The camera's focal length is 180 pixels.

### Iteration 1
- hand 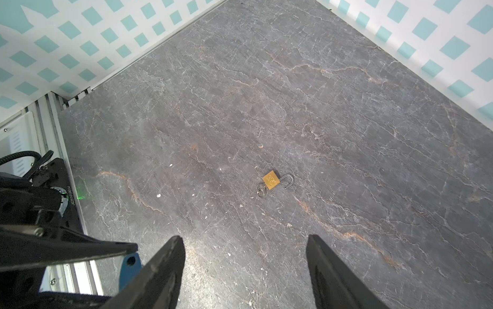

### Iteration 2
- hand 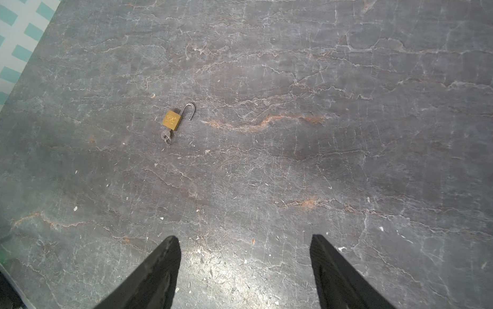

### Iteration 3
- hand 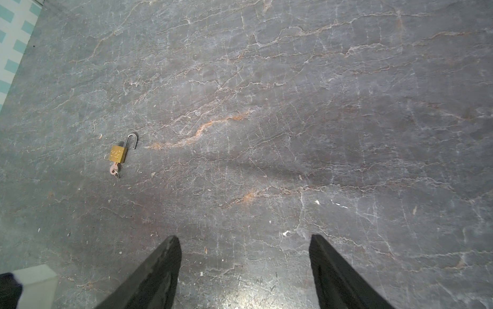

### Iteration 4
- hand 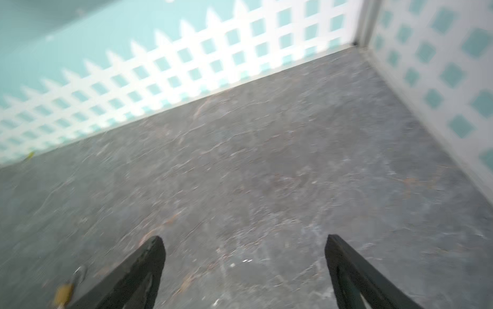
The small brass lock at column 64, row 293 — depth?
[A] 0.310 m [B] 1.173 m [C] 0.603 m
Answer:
A
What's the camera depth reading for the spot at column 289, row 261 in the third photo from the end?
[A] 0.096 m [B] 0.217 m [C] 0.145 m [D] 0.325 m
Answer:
B
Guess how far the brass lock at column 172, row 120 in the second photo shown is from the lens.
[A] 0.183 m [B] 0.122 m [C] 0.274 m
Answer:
C
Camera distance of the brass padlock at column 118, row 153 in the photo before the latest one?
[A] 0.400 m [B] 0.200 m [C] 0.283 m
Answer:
C
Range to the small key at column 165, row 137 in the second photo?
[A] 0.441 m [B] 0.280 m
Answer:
B
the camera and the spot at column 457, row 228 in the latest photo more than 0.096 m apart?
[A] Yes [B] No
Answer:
A
